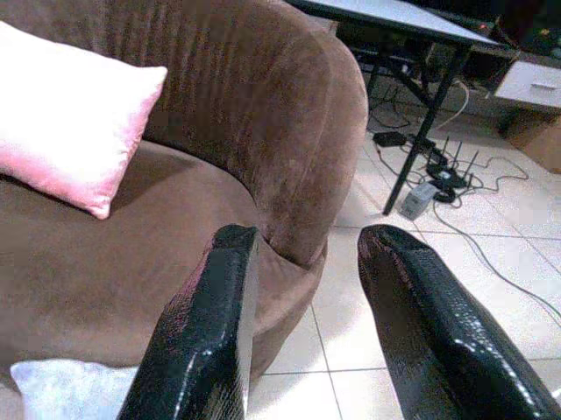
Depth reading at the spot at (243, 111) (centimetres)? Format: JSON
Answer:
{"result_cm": 75.6}
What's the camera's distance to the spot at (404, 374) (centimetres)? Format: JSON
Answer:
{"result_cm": 7.4}
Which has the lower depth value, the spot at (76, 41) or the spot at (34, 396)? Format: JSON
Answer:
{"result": "spot at (34, 396)"}
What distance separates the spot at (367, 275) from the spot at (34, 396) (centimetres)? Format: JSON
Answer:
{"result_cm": 49.1}
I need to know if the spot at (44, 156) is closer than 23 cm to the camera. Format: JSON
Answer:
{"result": false}
